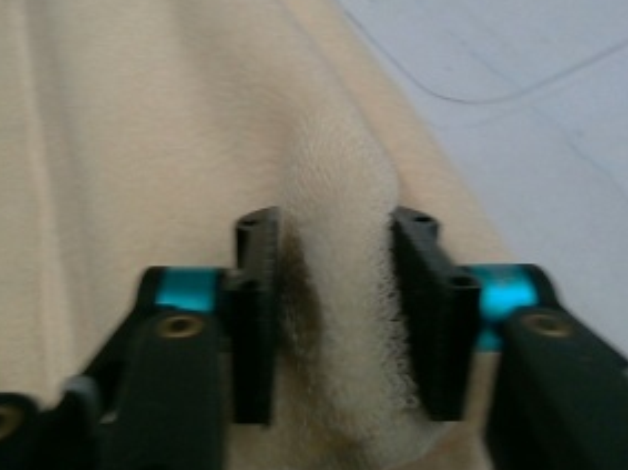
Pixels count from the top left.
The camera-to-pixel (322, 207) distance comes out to 11.0 centimeters.
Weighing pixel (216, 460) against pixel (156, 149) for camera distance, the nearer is pixel (216, 460).
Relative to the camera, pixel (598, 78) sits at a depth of 15.8 centimeters.
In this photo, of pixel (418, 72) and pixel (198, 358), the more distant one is pixel (418, 72).
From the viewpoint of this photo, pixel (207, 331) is 6.9 centimeters away.
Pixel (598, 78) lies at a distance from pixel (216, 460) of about 16.5 centimeters.
